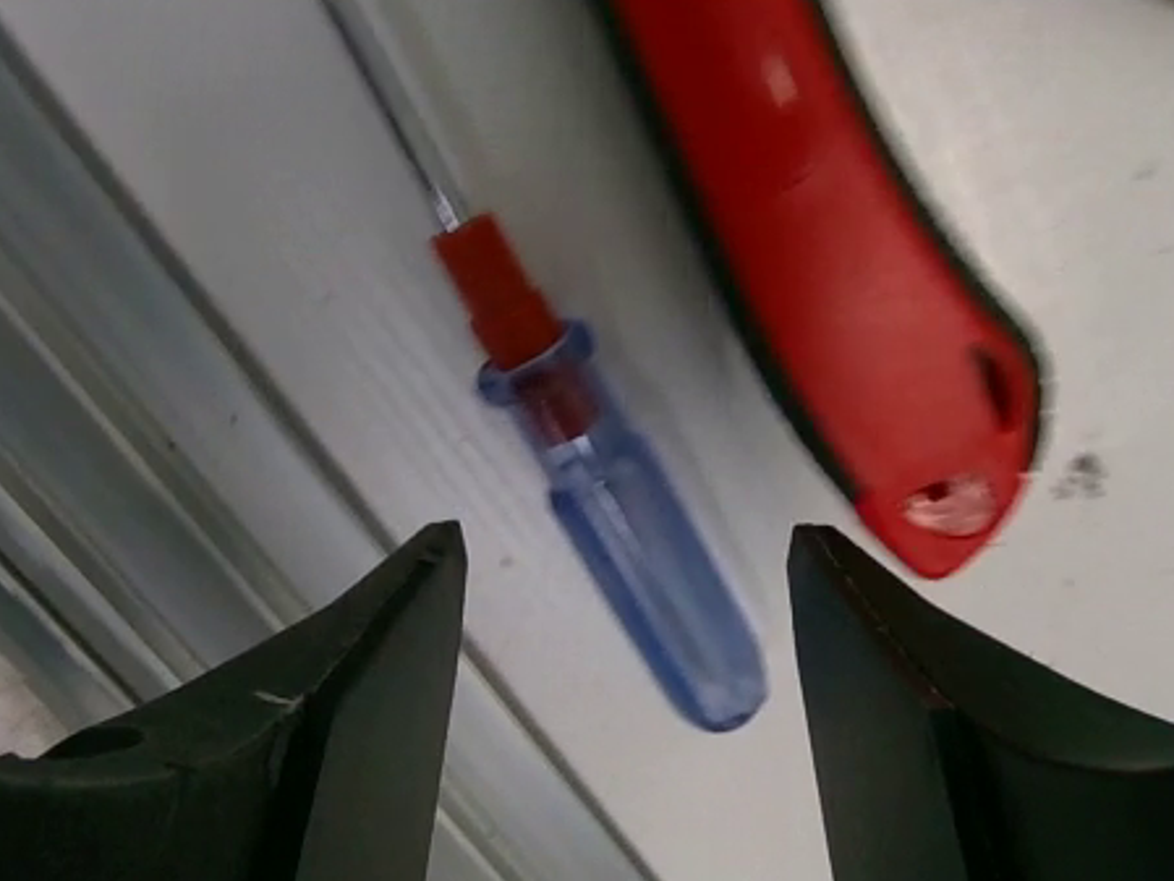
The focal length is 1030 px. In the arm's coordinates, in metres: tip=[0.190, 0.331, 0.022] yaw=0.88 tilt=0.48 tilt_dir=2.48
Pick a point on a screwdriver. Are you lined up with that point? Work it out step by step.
Screwdriver: at (620, 516)
Going straight down, the gripper lands at: (627, 480)
Offset right in the picture ≈ -0.001 m
Offset up in the picture ≈ -0.006 m
Picture right, in the arm's axes = (cos(yaw), sin(yaw)) = (cos(0.88), sin(0.88)) = (0.637, 0.771)
Picture up, in the arm's axes = (-sin(yaw), cos(yaw)) = (-0.771, 0.637)
Move = offset right × picture right + offset up × picture up = -0.001 × (0.637, 0.771) + (-0.006) × (-0.771, 0.637) = (0.004, -0.005) m
Goal = tip + move = (0.190, 0.331) + (0.004, -0.005) = (0.194, 0.326) m
Distance to move = √(0.004² + (-0.005)²) = 0.006 m
Lined up (within 0.02 m)? 0.006 < 0.02, so yes
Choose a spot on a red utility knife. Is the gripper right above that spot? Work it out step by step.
Red utility knife: at (900, 372)
Going straight down, the gripper lands at: (627, 480)
Offset right in the picture ≈ 0.041 m
Offset up in the picture ≈ 0.022 m
Picture right, in the arm's axes = (cos(yaw), sin(yaw)) = (cos(0.88), sin(0.88)) = (0.637, 0.771)
Picture up, in the arm's axes = (-sin(yaw), cos(yaw)) = (-0.771, 0.637)
Move = offset right × picture right + offset up × picture up = 0.041 × (0.637, 0.771) + 0.022 × (-0.771, 0.637) = (0.009, 0.046) m
Goal = tip + move = (0.190, 0.331) + (0.009, 0.046) = (0.199, 0.377) m
Distance to move = √(0.009² + 0.046²) = 0.047 m
Lined up (within 0.02 m)? 0.047 ≥ 0.02, so no
